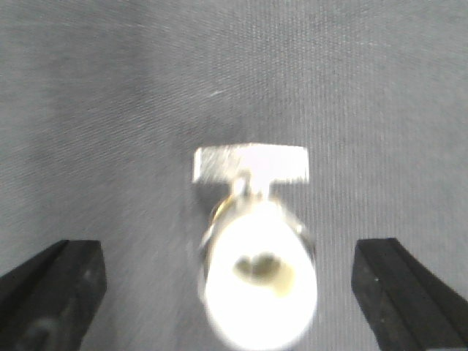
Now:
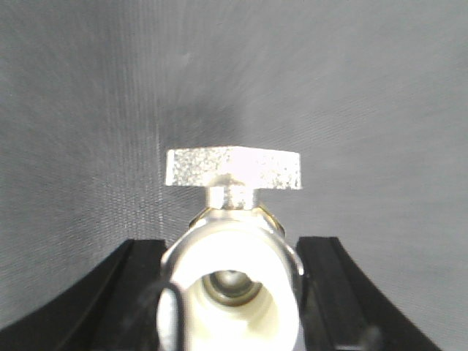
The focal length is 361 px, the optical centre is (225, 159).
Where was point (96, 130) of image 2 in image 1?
[125, 154]
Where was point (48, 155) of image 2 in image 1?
[78, 180]
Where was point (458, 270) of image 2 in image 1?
out of view
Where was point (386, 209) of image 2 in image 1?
[433, 237]
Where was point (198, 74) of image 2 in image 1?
[230, 95]
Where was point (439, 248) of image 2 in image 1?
out of view
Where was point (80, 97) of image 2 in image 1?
[109, 121]
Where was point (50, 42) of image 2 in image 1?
[80, 65]
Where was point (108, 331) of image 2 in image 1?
on the gripper
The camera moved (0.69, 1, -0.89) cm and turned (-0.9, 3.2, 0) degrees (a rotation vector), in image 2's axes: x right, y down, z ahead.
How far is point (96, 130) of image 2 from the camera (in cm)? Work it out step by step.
In image 1: (125, 154)
Lens distortion: small
Corrected for the turn = (125, 154) rotated by (0.9, -3.2, 0) degrees = (103, 148)
Shift in y = 148 - 130 = 18 px
Pixels from centre = 148 - 159 = -11 px
Depth = (focal length · move down - pixels from centre · move ahead) / shift = (361 · 1 - (-11) · (-0.89)) / 18 = (361 - 9.79) / 18 = 351.21 / 18 = 19.5 cm
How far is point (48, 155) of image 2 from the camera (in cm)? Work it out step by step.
In image 1: (78, 180)
Lens distortion: small
Corrected for the turn = (78, 180) rotated by (0.9, -3.2, 0) degrees = (54, 175)
Shift in y = 175 - 155 = 20 px
Pixels from centre = 175 - 159 = 16 px
Depth = (focal length · move down - pixels from centre · move ahead) / shift = (361 · 1 - 16 · (-0.89)) / 20 = (361 - (-14.24)) / 20 = 375.24 / 20 = 18.8 cm
